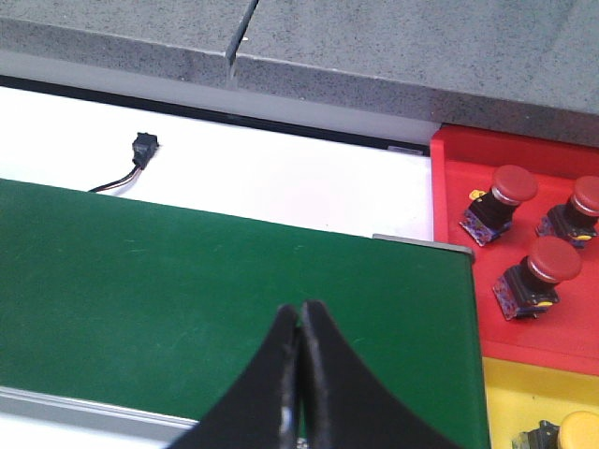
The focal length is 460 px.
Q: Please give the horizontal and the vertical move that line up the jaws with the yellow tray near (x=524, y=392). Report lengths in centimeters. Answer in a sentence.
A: Adjust 17.0 cm to the right and 18.2 cm down.
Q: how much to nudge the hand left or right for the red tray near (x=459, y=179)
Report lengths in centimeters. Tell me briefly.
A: Probably 16.7 cm to the right.
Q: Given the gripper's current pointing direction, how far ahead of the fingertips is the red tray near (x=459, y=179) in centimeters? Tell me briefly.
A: Around 37.7 cm forward.
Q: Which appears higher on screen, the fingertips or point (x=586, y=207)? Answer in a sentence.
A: In the picture, point (x=586, y=207) appears higher than the fingertips.
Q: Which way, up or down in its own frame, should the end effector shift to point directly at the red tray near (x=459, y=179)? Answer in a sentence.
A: For pointing at the red tray near (x=459, y=179), the required vertical shift in the gripper frame is down.
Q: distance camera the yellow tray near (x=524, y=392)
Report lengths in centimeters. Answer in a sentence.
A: It's 35.6 cm away.
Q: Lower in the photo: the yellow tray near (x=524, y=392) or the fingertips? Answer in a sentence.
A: The yellow tray near (x=524, y=392) is lower in the photo.
